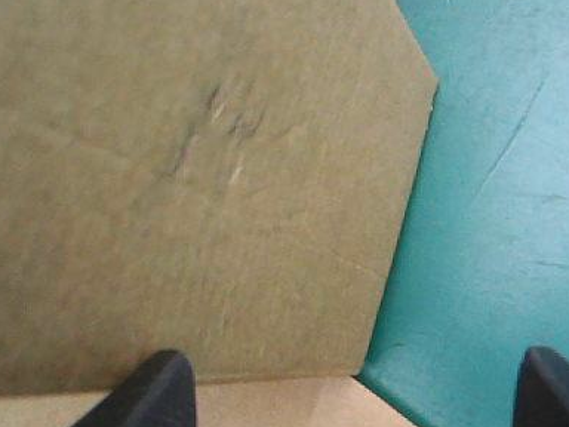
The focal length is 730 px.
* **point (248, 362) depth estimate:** 16.2 centimeters.
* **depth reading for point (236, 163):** 13.6 centimeters.
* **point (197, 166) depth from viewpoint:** 12.5 centimeters.
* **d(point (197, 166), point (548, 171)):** 14.3 centimeters.
